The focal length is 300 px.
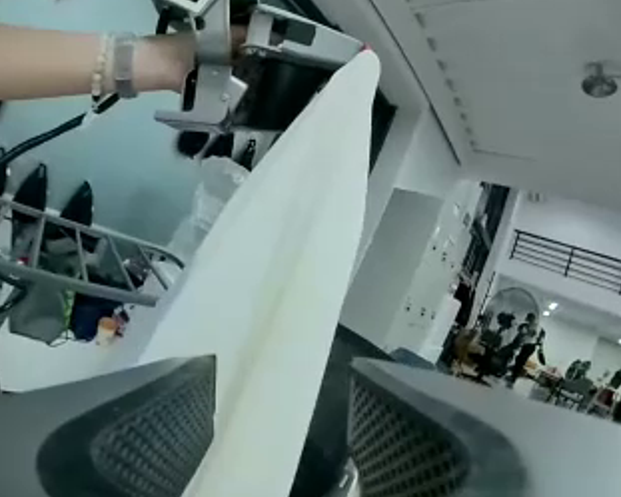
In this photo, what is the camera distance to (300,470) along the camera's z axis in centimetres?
78.1

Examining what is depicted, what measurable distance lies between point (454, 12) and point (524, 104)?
101.0 cm

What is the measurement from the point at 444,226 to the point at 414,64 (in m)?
1.201

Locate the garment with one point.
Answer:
[286,234]

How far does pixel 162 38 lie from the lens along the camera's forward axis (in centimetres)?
19.1

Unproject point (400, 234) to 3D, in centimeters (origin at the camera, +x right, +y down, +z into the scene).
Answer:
(63.8, -9.2, 212.8)

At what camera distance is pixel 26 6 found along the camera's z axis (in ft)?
2.205

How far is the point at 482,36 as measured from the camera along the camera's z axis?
160.5 cm

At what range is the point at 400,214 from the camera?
7.121 feet

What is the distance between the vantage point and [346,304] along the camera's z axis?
2225 mm

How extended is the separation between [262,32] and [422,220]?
80.07 inches

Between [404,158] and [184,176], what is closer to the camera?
[184,176]

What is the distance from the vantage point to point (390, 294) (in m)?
2.042

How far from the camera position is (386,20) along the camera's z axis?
1612mm

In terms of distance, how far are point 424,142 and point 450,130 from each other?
0.453 meters

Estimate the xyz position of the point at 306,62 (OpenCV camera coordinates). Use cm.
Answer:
(-0.1, -14.9, 21.7)

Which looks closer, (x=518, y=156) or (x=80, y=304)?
(x=80, y=304)

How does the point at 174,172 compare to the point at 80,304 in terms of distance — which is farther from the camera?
the point at 174,172
